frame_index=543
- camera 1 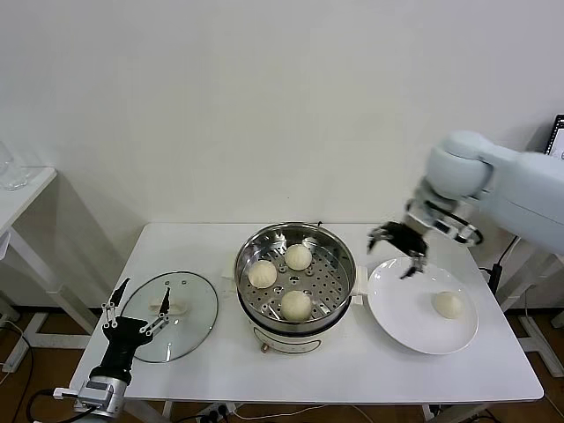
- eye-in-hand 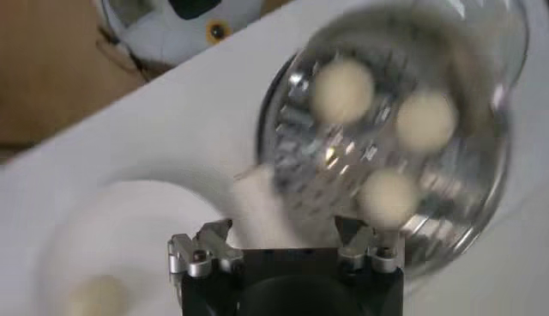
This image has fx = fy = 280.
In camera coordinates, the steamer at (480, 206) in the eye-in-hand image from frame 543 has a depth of 343 millimetres.
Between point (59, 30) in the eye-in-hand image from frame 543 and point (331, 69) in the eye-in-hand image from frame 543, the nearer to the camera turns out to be point (331, 69) in the eye-in-hand image from frame 543.
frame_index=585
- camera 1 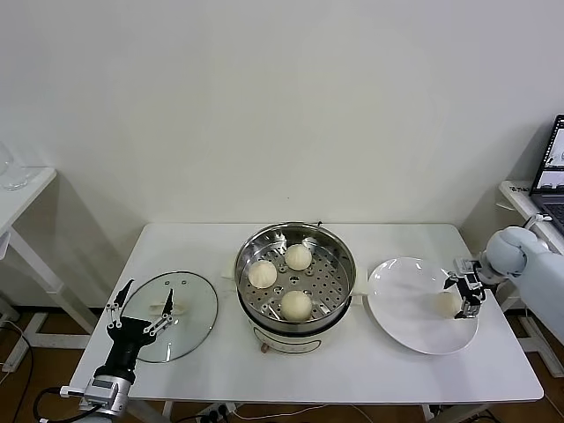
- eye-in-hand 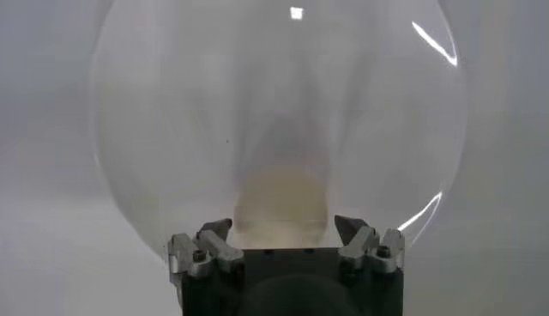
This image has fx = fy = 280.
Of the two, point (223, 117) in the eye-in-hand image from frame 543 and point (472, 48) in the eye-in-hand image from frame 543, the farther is point (223, 117) in the eye-in-hand image from frame 543.
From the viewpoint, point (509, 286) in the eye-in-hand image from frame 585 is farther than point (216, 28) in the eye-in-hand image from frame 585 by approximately 77 millimetres.
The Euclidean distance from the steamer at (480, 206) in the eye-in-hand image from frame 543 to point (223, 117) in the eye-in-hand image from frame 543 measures 391 millimetres.
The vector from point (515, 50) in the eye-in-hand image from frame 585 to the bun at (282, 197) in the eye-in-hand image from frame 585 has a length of 285 millimetres.
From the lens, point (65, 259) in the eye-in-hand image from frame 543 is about 434 millimetres away.
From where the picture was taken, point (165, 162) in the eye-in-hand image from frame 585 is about 238 millimetres away.
